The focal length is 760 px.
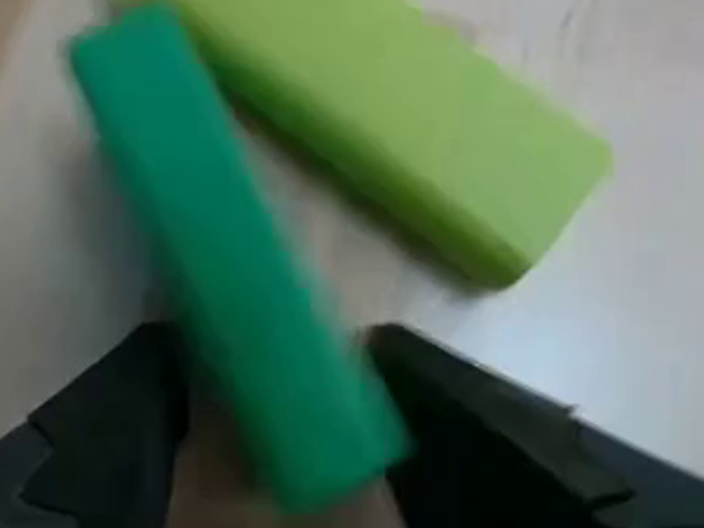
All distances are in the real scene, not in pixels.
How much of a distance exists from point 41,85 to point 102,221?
0.98 inches

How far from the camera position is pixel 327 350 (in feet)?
0.286

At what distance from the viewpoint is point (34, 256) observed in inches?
4.29

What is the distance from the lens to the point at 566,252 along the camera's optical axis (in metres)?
0.120

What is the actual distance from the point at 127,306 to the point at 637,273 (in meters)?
0.075

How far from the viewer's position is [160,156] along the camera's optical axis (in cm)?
8.8

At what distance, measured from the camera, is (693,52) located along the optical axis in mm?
129

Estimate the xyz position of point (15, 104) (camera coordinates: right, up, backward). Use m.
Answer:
(-0.053, 0.025, -0.113)

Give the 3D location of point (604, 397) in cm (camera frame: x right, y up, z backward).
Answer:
(3.5, -1.9, -11.7)

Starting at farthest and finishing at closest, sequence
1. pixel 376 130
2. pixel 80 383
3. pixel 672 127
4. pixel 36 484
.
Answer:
1. pixel 672 127
2. pixel 376 130
3. pixel 80 383
4. pixel 36 484

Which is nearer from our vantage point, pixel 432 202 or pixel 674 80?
pixel 432 202

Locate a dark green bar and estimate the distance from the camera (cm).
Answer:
(233,292), 8.7 cm

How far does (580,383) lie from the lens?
0.384 feet

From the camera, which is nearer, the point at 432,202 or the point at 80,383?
the point at 80,383

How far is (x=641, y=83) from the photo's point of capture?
127mm

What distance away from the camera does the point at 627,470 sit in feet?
0.232

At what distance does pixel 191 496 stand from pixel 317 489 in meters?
0.029

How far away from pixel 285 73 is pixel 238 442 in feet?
0.172
